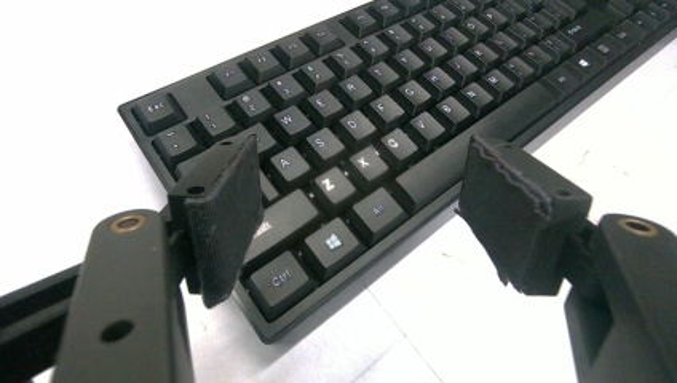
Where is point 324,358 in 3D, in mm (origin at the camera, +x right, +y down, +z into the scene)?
(-4, 62, 127)

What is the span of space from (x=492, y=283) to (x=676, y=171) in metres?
0.138

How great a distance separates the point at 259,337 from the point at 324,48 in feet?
0.479

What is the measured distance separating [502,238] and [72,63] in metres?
0.227

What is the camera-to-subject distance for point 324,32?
19.0 cm

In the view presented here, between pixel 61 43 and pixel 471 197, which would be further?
pixel 61 43

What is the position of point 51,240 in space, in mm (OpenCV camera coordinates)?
(-116, 20, 140)

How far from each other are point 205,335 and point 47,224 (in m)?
0.084

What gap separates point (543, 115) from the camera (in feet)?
0.599

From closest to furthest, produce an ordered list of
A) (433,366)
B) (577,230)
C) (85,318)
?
(85,318)
(577,230)
(433,366)

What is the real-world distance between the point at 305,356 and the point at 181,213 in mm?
78

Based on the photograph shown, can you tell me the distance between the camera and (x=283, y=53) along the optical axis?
7.12 inches

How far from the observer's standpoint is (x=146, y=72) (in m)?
0.188

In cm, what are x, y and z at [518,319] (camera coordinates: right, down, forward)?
(7.5, 5.4, 14.2)

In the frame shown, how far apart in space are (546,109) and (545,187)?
0.432 ft

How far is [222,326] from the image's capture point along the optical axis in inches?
5.11

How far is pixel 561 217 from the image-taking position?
7.3 cm

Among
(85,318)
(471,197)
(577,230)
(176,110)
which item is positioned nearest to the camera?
(85,318)

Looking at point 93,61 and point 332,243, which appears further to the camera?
point 93,61

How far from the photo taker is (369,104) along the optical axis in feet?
0.551

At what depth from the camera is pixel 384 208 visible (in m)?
0.142

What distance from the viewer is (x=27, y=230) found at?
0.463ft
